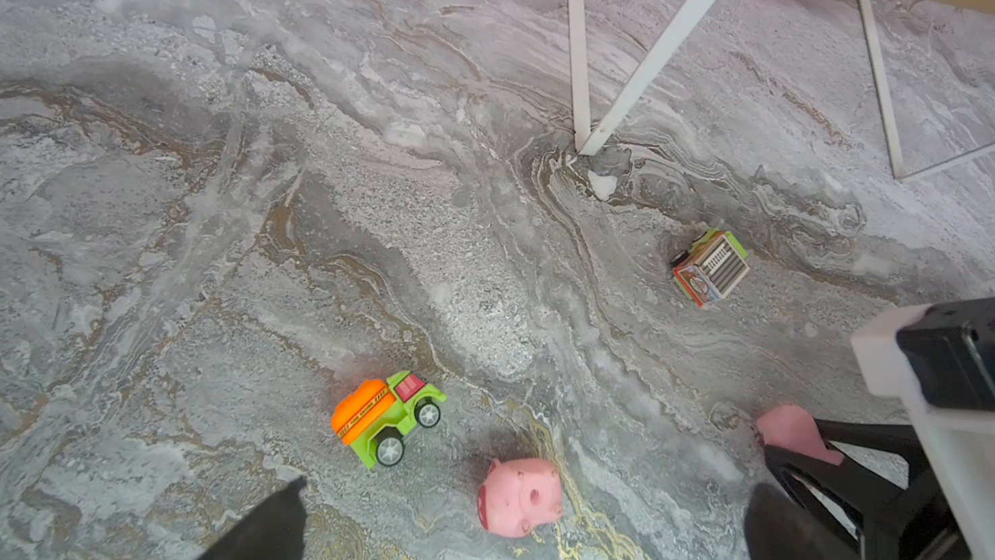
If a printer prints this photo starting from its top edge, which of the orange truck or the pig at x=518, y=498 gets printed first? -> The orange truck
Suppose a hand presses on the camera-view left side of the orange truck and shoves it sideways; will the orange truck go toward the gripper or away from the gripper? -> Toward the gripper
